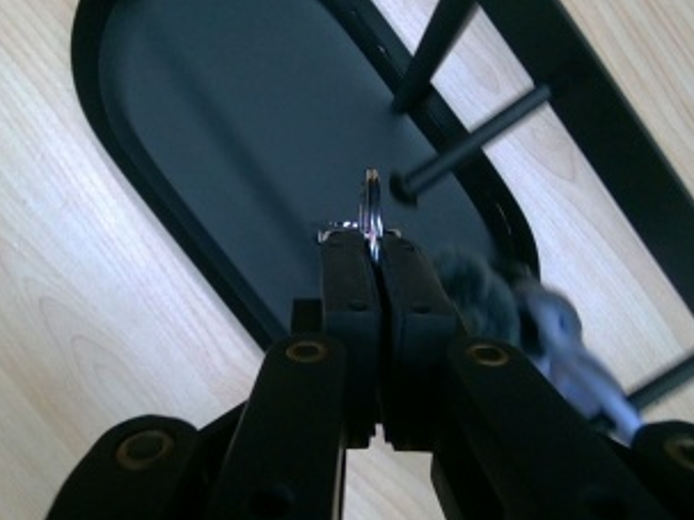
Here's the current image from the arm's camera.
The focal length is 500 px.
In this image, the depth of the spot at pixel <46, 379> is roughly 28.7 cm.
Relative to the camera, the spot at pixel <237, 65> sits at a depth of 27.7 cm.
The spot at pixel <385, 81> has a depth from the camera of 27.9 cm.
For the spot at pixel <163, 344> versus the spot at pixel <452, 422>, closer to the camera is the spot at pixel <452, 422>.
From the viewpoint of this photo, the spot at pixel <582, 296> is 29.8 cm away.
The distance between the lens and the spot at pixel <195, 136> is 27.9 cm.
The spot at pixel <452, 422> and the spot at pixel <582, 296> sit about 25.9 cm from each other.
